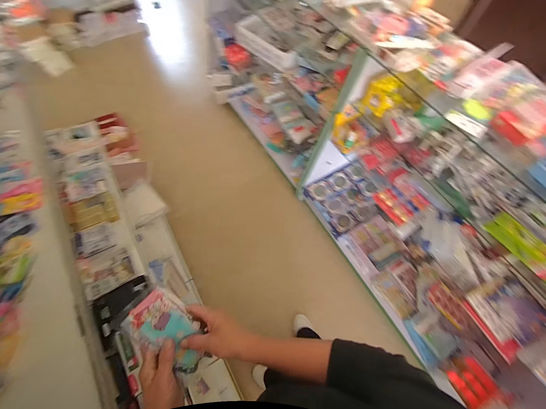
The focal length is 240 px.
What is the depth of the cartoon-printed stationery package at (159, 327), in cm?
36.7
